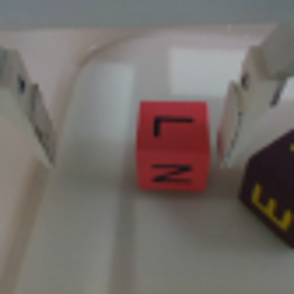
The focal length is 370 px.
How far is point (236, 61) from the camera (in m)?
0.265
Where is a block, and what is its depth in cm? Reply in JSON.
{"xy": [173, 152], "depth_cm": 17.1}
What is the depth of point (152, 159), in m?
0.176
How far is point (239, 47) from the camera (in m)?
0.274
